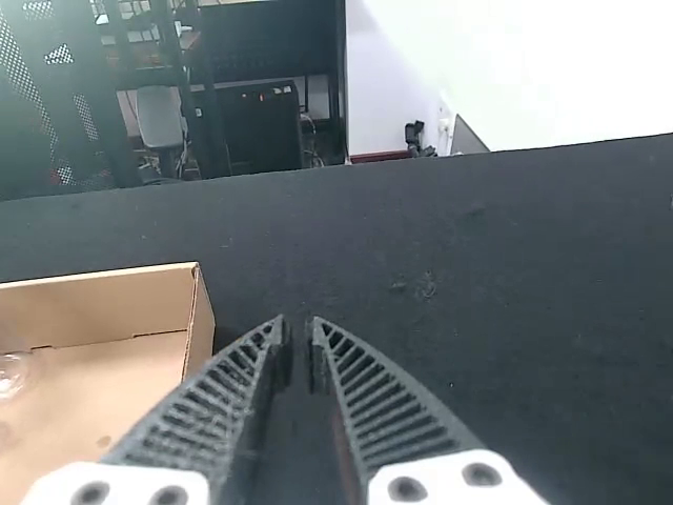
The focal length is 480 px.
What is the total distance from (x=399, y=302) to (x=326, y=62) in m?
1.30

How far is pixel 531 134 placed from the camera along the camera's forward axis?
78.8 cm

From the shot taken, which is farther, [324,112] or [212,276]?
[324,112]

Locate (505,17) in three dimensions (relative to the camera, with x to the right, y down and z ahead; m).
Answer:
(0.307, -0.401, 0.835)

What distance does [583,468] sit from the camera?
0.21 metres

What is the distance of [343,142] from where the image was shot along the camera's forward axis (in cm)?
151.8

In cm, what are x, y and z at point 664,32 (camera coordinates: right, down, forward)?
(35.6, -22.9, 50.4)

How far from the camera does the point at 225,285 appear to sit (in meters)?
0.32

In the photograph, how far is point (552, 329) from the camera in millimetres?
273

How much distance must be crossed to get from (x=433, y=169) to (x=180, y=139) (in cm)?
51.8

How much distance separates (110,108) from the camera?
23.28 inches

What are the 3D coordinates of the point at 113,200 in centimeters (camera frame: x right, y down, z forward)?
(-19.0, -4.1, 42.1)

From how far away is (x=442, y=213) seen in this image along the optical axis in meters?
0.37

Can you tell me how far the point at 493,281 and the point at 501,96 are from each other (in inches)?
26.87

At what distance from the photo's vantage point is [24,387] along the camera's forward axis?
0.27 m

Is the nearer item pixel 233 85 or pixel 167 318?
pixel 167 318

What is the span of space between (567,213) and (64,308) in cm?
34.4

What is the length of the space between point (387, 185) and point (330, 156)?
1154 millimetres

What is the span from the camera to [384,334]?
280mm

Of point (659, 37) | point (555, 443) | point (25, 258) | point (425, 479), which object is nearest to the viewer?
point (425, 479)

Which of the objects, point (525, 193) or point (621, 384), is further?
point (525, 193)

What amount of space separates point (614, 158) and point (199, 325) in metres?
0.37

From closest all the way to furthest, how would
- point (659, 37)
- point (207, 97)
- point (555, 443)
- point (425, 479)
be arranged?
point (425, 479) < point (555, 443) < point (659, 37) < point (207, 97)
